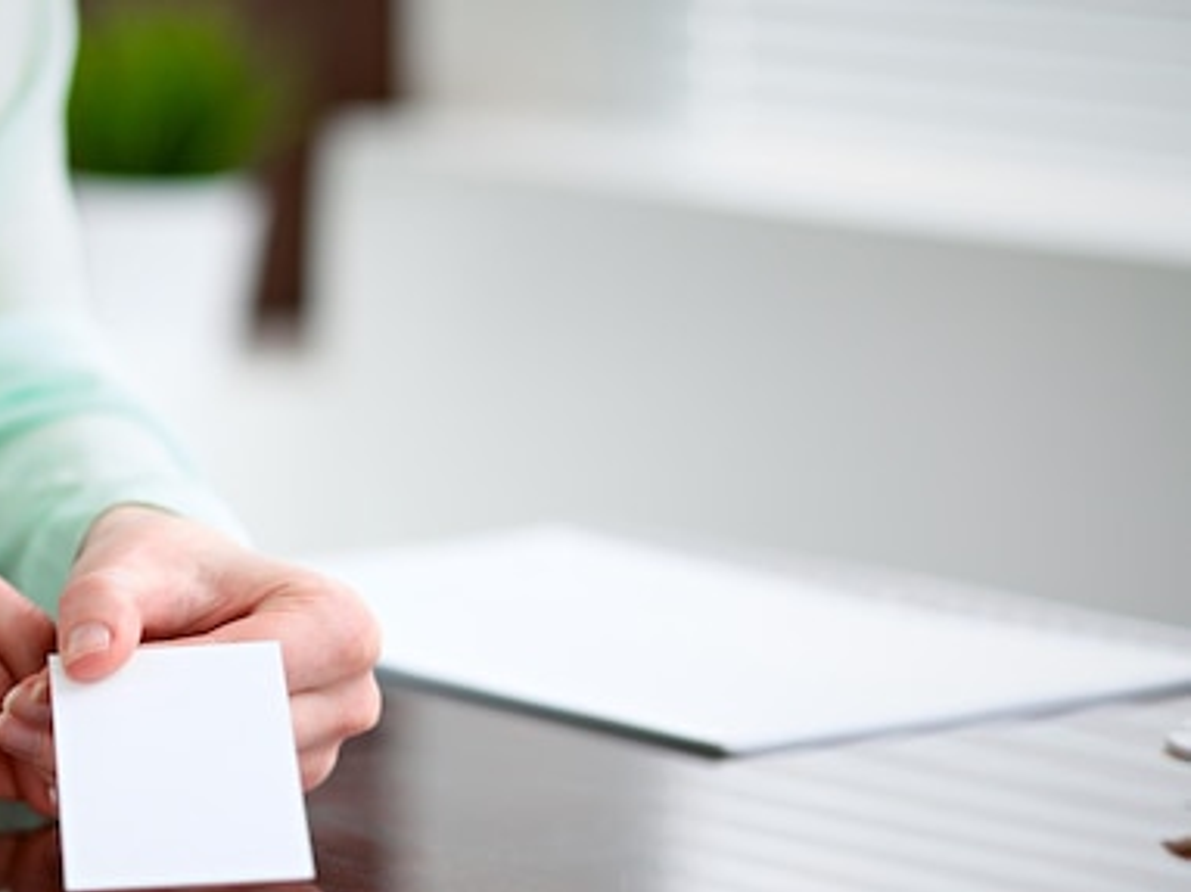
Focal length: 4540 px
[request] Across, is the blank card bigger than 10 cm?
[reply] Nope.
[request] Range to the blank card (centimeters)? Digits only.
[reply] 109.0
